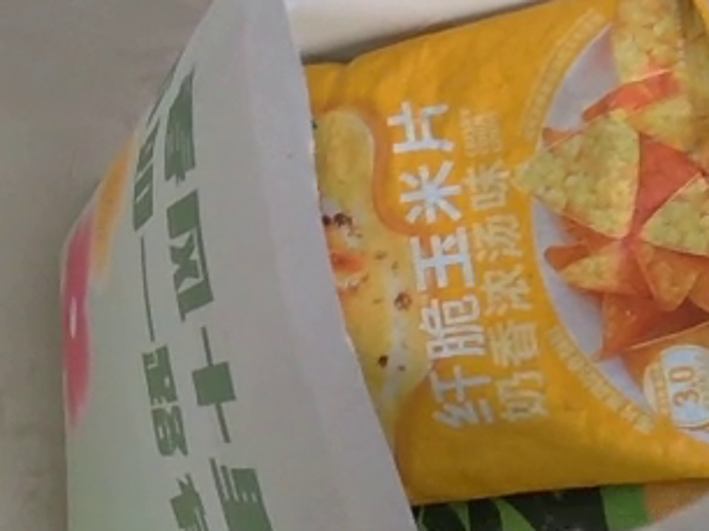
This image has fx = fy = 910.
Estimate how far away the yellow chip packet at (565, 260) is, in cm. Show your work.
Actual span ≈ 12.8 cm
Endpoints: (498, 17), (627, 481)
Span in the image = √((627 − 498)² + (481 − 17)²) = 482 px
Distance from the camera = focal length × actual span / span in the image = 910 × 12.8 / 482 = 24.2 cm
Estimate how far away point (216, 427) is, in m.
0.15
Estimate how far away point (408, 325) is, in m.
0.25
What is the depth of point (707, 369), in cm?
22.5
